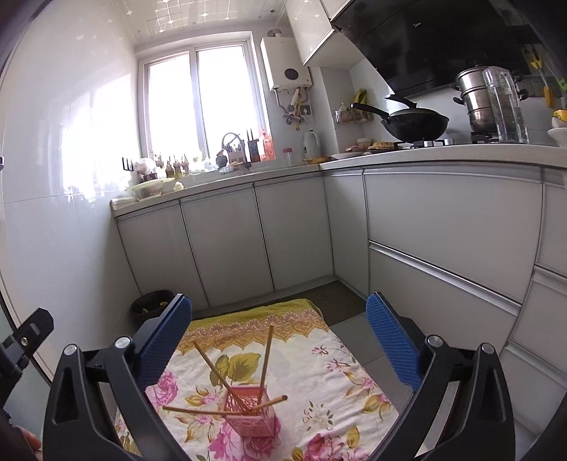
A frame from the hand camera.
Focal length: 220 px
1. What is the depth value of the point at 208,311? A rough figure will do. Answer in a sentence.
The estimated depth of the point at 208,311 from the camera is 4 ft.
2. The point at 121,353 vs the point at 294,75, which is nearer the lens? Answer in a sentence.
Of the two, the point at 121,353 and the point at 294,75, the one nearest the camera is the point at 121,353.
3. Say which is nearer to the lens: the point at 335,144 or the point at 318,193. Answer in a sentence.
Between the point at 335,144 and the point at 318,193, the lens is nearest to the point at 318,193.
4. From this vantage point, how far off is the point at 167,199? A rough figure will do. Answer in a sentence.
The camera is separated from the point at 167,199 by 3 ft.
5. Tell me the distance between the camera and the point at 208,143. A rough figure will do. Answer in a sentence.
From where the picture was taken, the point at 208,143 is about 5 ft away.
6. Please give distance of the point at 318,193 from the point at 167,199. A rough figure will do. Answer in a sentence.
The direct distance between the point at 318,193 and the point at 167,199 works out to 3 ft.
